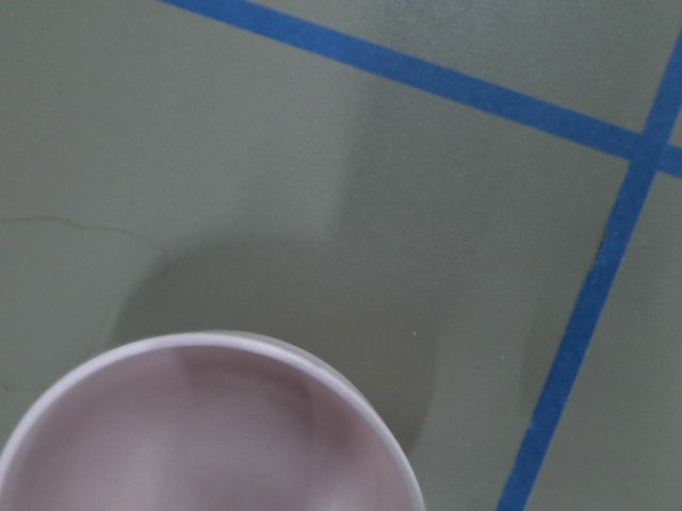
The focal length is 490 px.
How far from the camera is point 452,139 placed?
181 mm

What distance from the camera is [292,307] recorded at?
0.187 meters

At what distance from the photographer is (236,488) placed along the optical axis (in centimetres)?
18.2

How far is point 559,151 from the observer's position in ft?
0.592

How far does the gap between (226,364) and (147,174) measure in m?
0.077

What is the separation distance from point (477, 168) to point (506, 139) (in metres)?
0.015

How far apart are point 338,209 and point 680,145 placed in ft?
0.418

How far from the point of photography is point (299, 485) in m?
0.181

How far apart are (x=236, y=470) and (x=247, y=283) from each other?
0.069m

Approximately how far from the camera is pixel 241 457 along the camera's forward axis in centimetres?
18.1

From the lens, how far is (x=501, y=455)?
0.190 meters

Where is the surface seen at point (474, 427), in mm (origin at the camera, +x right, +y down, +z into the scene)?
(51, 67, 189)

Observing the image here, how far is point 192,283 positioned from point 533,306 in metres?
0.129

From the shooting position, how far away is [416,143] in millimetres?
182

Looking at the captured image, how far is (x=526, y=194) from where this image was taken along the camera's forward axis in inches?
7.16

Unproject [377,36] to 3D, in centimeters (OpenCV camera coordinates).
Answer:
(1.3, -7.9, 17.9)

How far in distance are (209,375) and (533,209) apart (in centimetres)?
13.3

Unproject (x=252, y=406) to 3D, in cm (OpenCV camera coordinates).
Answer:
(-3.3, 5.6, 18.0)
